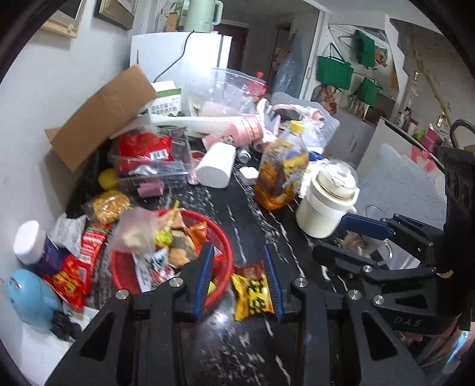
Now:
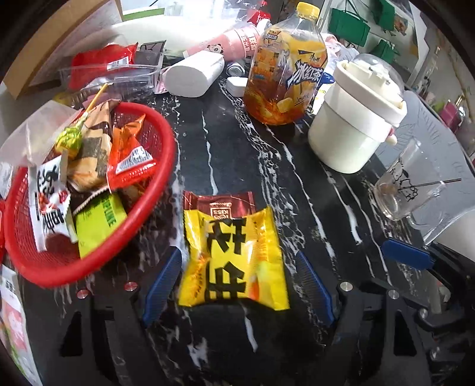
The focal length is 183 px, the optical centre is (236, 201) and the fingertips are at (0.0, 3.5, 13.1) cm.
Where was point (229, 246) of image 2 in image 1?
[257, 290]
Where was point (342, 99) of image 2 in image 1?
[314, 199]
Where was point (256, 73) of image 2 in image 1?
[262, 178]
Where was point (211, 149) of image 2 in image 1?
[238, 233]
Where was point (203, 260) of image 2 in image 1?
[244, 298]
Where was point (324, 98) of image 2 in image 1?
[305, 193]
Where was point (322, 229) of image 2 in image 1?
[304, 275]
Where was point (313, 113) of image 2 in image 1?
[299, 199]
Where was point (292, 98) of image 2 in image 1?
[285, 193]
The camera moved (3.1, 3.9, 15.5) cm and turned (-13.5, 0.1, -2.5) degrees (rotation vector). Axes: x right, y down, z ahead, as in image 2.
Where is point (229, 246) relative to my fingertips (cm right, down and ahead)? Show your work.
Match in image 1: (257, 290)
Lens distortion: too large to triangulate
Depth ≈ 11.6 cm
Right of the camera ≈ -0.5 cm
Down from the camera ≈ 3.0 cm
From the fingertips = (right, down, depth) - fingertips = (-0.5, 3.0, 11.6) - (0.0, 3.5, 13.1) = (-0.5, -0.5, -1.5) cm
Is that point where the fingertips would close? yes
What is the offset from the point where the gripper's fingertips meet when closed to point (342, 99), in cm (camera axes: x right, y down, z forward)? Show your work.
Match in image 1: (314, 199)
Lens distortion: too large to triangulate
Depth ≈ 14.9 cm
Right of the camera ≈ 11.3 cm
Down from the camera ≈ -10.9 cm
From the fingertips = (right, down, depth) - fingertips = (11.3, -10.9, 14.9) - (0.0, 3.5, 13.1) = (11.3, -14.4, 1.8) cm
Is that point where the fingertips would close? no
